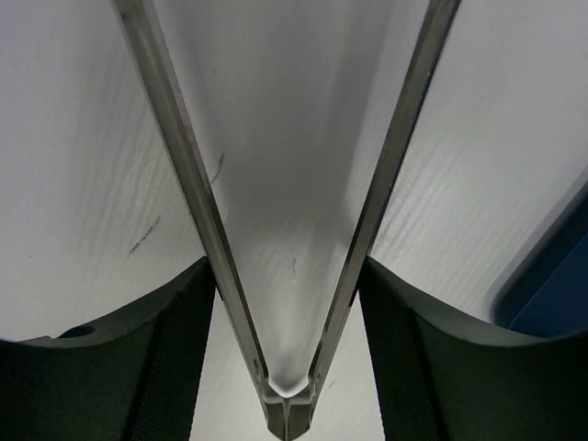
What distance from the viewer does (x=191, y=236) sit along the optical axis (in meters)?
0.153

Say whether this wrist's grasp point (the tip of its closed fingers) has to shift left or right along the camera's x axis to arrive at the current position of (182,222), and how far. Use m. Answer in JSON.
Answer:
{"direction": "left", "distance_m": 0.043}

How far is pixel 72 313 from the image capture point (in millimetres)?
168

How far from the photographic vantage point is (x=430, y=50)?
124 millimetres

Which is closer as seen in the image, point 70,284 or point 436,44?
point 436,44

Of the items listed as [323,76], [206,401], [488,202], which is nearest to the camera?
[323,76]

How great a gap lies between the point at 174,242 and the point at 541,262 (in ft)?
0.540

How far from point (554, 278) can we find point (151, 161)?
0.190 metres

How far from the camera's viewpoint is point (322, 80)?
127mm

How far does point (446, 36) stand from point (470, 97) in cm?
2.5

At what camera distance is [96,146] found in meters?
0.134

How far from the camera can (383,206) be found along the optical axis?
0.150m

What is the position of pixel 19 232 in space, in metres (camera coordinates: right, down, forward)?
(-0.115, 0.004, 0.149)

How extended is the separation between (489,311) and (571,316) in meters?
0.045

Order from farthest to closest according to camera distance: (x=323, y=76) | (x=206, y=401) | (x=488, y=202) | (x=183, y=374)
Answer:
(x=206, y=401)
(x=488, y=202)
(x=323, y=76)
(x=183, y=374)

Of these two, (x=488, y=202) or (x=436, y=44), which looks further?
(x=488, y=202)

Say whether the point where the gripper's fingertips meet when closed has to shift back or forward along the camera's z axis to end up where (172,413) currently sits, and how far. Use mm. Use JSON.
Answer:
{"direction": "back", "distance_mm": 54}

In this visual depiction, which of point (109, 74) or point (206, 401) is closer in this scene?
point (109, 74)

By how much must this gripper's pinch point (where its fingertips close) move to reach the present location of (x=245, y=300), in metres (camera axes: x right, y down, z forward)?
(-0.020, 0.018, 0.020)

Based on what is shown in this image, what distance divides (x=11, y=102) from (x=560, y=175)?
0.213 m

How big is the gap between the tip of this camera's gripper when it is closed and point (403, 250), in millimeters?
54

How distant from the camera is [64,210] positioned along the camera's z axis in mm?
145

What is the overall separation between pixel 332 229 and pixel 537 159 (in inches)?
3.45

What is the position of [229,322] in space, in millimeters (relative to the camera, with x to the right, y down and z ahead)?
(-32, 49, 175)

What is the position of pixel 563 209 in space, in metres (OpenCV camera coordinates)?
(0.117, -0.006, 0.155)

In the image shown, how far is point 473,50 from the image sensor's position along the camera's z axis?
4.94 inches

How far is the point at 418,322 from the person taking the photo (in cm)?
8.5
